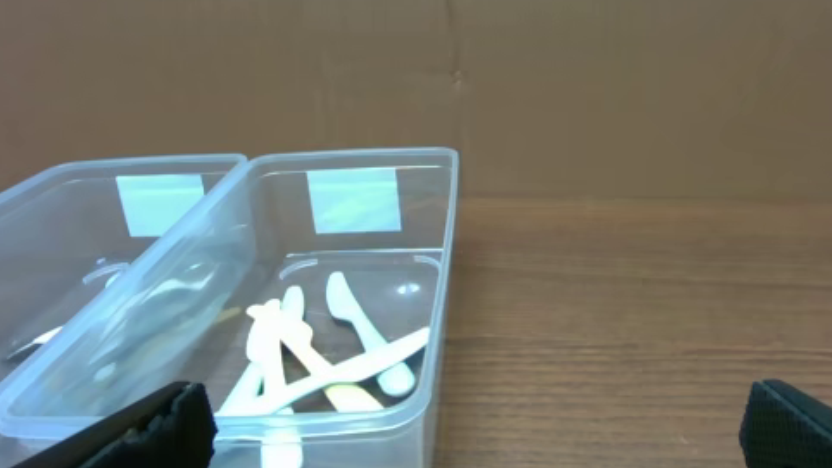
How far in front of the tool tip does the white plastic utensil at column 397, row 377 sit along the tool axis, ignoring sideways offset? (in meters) That'd be 0.212 m.
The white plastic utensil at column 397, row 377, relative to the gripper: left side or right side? Left, as far as I can tell.
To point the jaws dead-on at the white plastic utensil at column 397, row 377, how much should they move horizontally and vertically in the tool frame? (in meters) Go 0.049 m left and 0.185 m down.
